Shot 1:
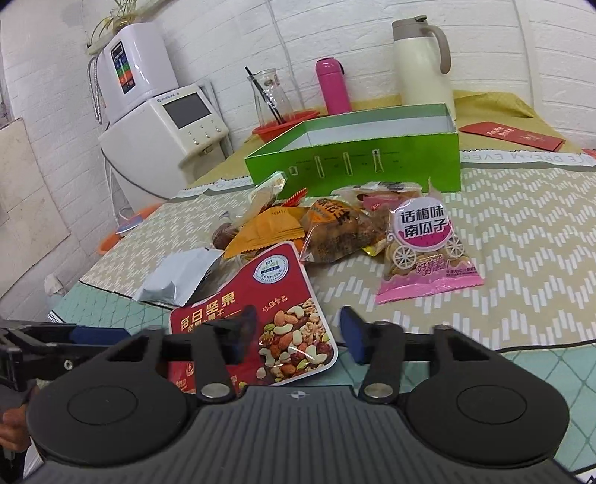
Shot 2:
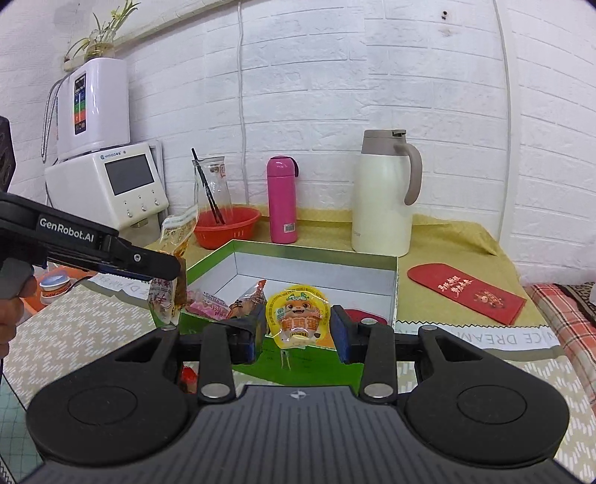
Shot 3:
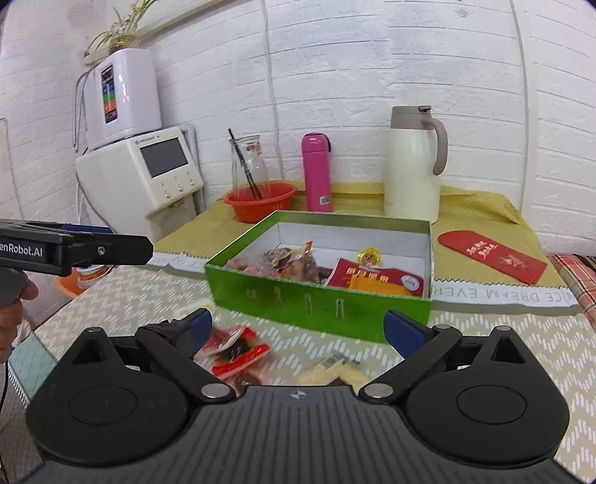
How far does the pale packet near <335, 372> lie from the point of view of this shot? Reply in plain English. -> The distance between the camera and the pale packet near <335, 372> comes out to 240 mm.
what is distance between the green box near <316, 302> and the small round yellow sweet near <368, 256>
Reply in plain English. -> Going straight from the green box near <316, 302> to the small round yellow sweet near <368, 256> covers 168 mm.
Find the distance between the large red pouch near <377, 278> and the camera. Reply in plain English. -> The large red pouch near <377, 278> has a depth from the camera of 345 mm.
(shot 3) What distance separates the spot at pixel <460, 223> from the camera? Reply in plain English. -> The distance from the camera to the spot at pixel <460, 223> is 546 mm.
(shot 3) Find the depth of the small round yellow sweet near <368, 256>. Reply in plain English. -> Relative to the camera, the small round yellow sweet near <368, 256> sits at a depth of 427 mm.
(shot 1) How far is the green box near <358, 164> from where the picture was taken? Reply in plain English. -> Relative to the camera, the green box near <358, 164> sits at a depth of 304 mm.
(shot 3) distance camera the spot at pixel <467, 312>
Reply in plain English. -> Along the camera's viewing axis, the spot at pixel <467, 312> is 300 mm out.
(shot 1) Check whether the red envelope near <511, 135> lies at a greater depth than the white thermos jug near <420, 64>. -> No.
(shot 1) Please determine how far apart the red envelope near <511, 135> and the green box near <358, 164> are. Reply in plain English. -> A straight line from the red envelope near <511, 135> to the green box near <358, 164> would be 342 mm long.
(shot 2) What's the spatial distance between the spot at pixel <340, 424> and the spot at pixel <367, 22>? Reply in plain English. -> Measured point to point, the spot at pixel <340, 424> and the spot at pixel <367, 22> are 717 mm apart.
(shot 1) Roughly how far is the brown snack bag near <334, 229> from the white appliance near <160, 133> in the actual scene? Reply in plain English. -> Taking depth into account, the brown snack bag near <334, 229> and the white appliance near <160, 133> are 708 mm apart.
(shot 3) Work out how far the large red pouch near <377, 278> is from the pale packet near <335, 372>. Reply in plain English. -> Measured in 3D, the distance from the large red pouch near <377, 278> to the pale packet near <335, 372> is 146 mm.
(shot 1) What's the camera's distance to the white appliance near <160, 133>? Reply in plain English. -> The white appliance near <160, 133> appears at a camera distance of 691 mm.
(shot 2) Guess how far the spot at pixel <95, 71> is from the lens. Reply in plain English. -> From where the picture was taken, the spot at pixel <95, 71> is about 499 mm away.
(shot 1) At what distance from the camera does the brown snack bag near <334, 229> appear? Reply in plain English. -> The brown snack bag near <334, 229> is at a depth of 217 mm.
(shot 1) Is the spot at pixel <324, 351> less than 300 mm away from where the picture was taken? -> Yes.
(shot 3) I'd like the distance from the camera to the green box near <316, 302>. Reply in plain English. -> The distance between the camera and the green box near <316, 302> comes out to 291 mm.
